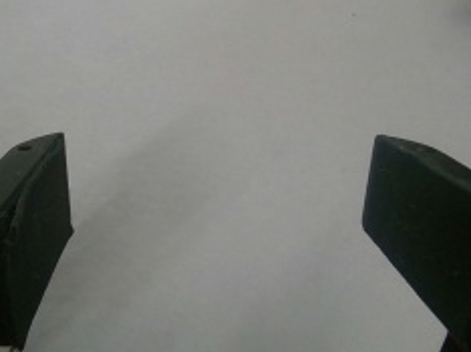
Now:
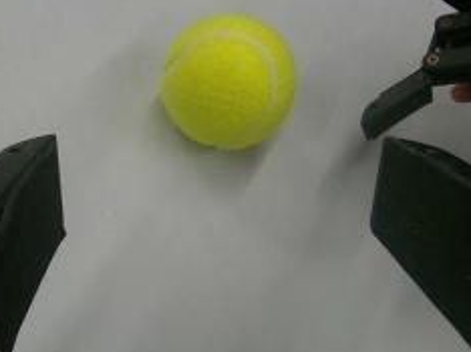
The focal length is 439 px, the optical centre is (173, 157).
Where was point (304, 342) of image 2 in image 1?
[387, 3]
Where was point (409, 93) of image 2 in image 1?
moved
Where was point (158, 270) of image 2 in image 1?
out of view
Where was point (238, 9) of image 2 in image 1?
out of view
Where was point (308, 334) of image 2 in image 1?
[390, 0]
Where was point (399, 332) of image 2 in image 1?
[466, 33]
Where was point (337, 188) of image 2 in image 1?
out of view
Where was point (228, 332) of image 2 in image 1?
out of view
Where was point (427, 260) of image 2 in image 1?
on the gripper
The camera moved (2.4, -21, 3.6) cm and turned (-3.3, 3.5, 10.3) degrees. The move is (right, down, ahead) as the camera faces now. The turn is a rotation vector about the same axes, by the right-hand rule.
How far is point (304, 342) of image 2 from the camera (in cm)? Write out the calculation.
Same point in image 1: (387, 3)
Lens distortion: small
Corrected for the turn = (387, 3) rotated by (3.3, -3.5, -10.3) degrees = (327, -55)
Disparity in y = -55 - 342 = -397 px
Pixels from centre = -55 - 157 = -212 px
Depth = (focal length × move down - pixels from centre × move ahead) / disparity = (439 × (-21) - (-212) × 3.6) / (-397) = (-9219 - (-763.2)) / (-397) = -8455.8 / (-397) = 21.3 cm
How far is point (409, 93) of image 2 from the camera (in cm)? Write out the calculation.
Same point in image 1: it moved, so can't triangulate
Estimated depth ≈ 22.1 cm
